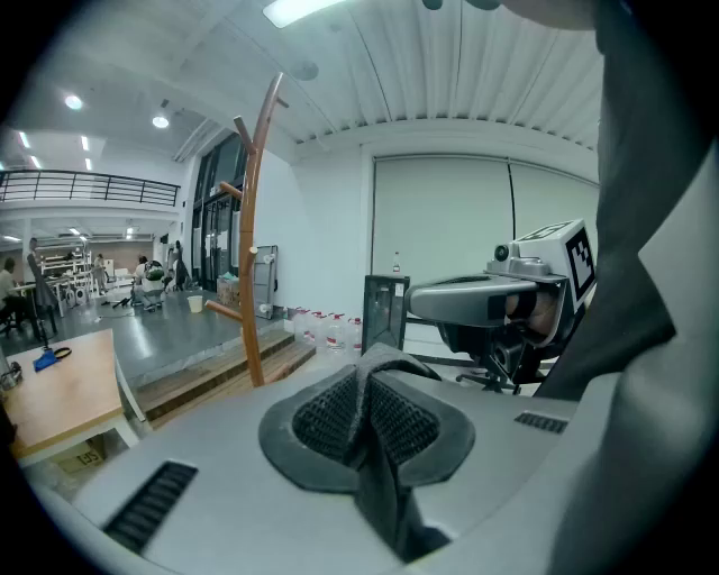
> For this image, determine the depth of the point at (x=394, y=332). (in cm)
143.2 centimeters
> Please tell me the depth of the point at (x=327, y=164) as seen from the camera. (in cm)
199.0 centimeters
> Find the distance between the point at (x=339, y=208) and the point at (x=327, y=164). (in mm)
698 millimeters
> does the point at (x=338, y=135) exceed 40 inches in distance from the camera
yes
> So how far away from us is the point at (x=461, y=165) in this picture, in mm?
1687 millimeters
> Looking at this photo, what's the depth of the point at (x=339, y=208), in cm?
201.5 centimeters
